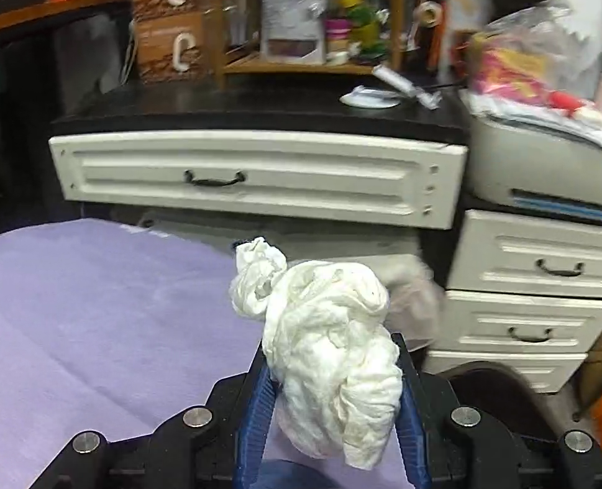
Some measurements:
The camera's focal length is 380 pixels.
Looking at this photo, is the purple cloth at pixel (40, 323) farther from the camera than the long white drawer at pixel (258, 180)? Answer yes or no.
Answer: No.
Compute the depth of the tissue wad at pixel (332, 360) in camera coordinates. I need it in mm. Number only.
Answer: 94
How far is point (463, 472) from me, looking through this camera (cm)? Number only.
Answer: 6.2
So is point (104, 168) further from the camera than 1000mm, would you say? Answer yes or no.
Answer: No.
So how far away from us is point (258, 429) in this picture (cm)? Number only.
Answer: 8.6
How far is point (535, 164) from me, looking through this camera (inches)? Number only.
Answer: 18.6
